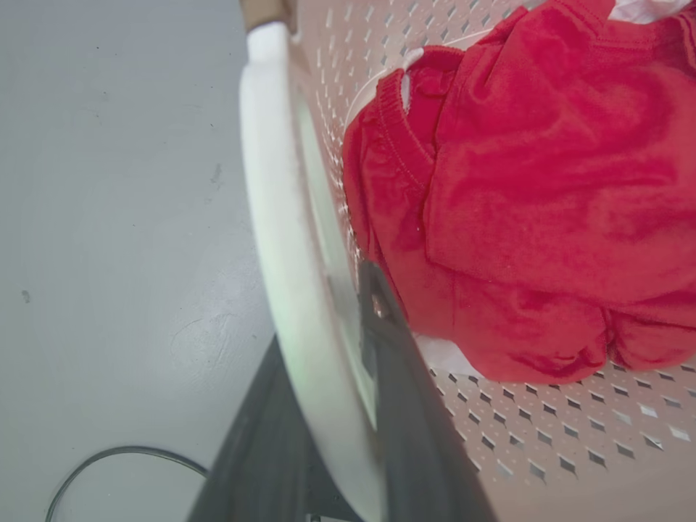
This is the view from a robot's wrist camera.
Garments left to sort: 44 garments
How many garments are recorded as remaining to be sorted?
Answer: The record states that 44 garments remain to be sorted.
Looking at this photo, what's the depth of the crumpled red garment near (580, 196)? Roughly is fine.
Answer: 0.19 meters
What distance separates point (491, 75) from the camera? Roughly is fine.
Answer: 0.20 meters
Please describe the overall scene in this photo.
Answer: A pale, perforated basket holding crumpled red fabric stands on a smooth grey surface. Its light-coloured rim passes close to the camera, with dark gripper fingers on either side of it near the bottom of the view. A thin dark cord curves across the surface at the lower left.
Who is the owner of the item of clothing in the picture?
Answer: The photo does not show who owns the clothing, so this cannot be determined.
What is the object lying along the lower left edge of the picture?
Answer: It is a thin, dark, curved cable or cord resting on the grey surface.
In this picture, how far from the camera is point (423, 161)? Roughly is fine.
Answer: 0.21 meters
